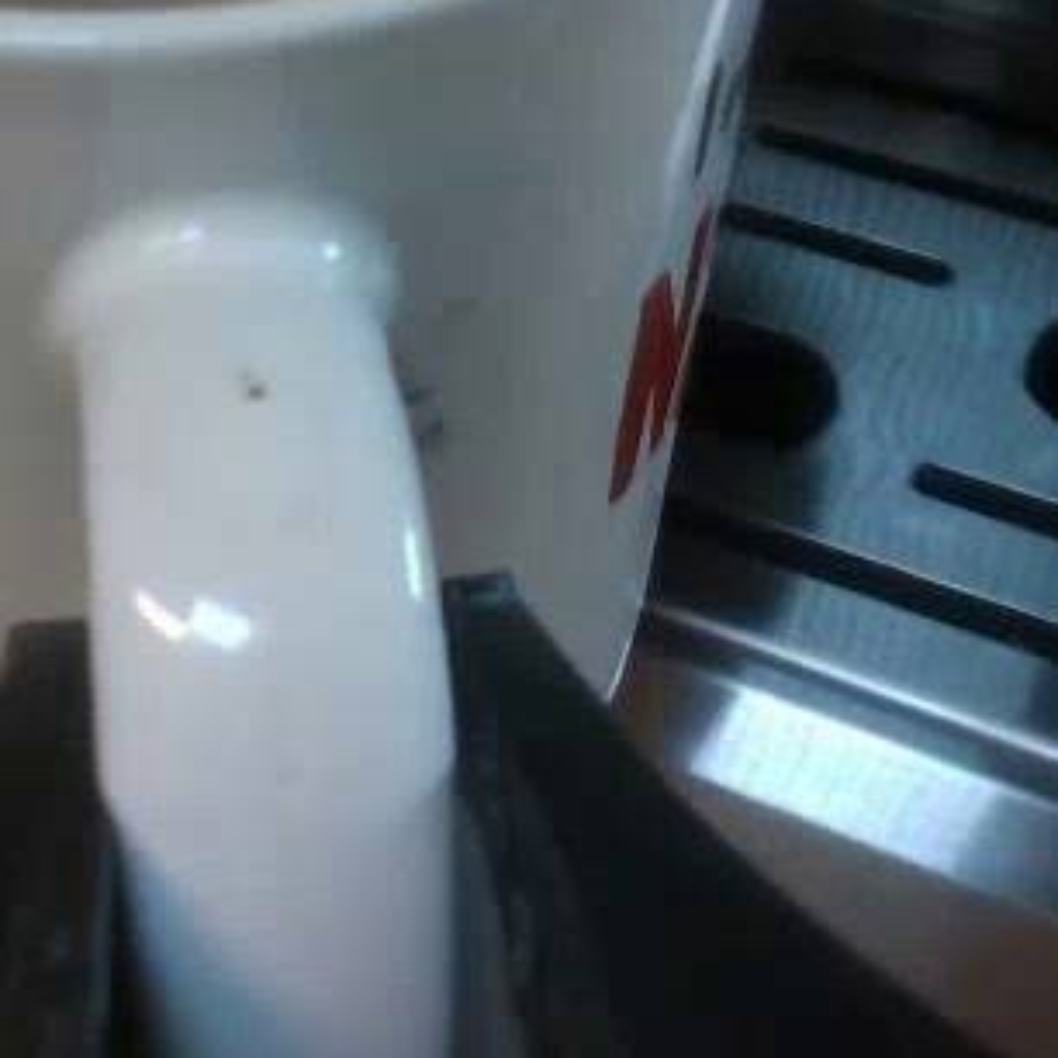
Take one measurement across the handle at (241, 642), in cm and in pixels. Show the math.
Physical span ≈ 1.6 cm
Opposite edges: (95, 658), (435, 622)
Span in the image = √((435 − 95)² + (658 − 622)²) = 342 px
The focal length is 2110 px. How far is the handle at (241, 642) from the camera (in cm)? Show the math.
Distance from the camera = focal length × physical span / span in the image = 2110 × 1.6 / 342 = 9.9 cm
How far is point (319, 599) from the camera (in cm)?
9.5
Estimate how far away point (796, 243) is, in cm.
27.3
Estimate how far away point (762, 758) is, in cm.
22.5
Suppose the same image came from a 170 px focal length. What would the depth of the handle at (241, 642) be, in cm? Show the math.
Distance from the camera = focal length × physical span / span in the image = 170 × 1.6 / 342 = 0.8 cm
